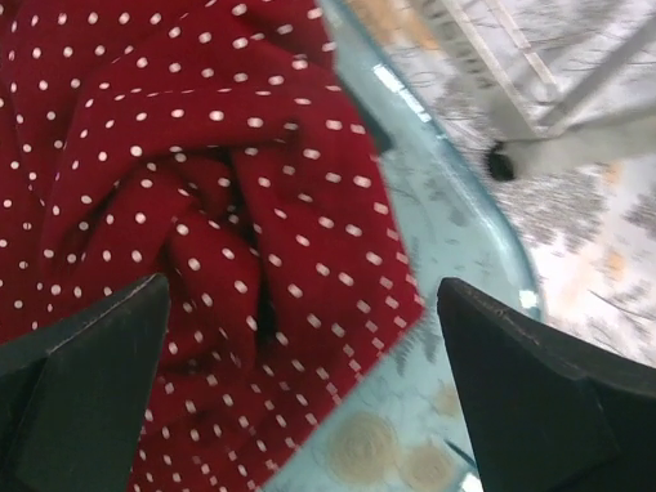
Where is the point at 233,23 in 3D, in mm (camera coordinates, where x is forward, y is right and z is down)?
(168, -32, -76)

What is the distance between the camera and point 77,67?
0.628 feet

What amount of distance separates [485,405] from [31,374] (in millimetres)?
92

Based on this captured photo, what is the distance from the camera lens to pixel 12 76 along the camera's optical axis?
19.3 cm

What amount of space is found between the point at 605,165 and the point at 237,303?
0.854 ft

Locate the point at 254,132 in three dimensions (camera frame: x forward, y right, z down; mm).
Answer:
(156, -23, -36)

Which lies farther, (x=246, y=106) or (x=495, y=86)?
(x=495, y=86)

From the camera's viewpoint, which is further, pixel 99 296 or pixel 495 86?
pixel 495 86

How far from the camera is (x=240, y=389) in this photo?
0.192 m

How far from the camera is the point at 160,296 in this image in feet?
0.465

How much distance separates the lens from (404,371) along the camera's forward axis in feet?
0.929

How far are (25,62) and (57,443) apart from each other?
0.167m

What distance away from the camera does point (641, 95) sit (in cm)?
32.1

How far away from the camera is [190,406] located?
0.179m

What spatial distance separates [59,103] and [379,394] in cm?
21.2

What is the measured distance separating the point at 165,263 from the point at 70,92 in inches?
3.47

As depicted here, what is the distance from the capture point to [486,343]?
11.4cm

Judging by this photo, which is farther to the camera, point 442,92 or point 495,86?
point 442,92

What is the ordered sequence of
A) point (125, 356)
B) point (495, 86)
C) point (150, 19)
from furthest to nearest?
1. point (495, 86)
2. point (150, 19)
3. point (125, 356)

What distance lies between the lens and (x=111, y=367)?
0.108 meters

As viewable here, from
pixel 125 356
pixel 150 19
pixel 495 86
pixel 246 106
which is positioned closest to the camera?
pixel 125 356

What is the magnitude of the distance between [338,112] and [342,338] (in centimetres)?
7.7

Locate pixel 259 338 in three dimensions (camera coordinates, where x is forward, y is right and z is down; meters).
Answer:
(0.175, -0.024, 0.032)
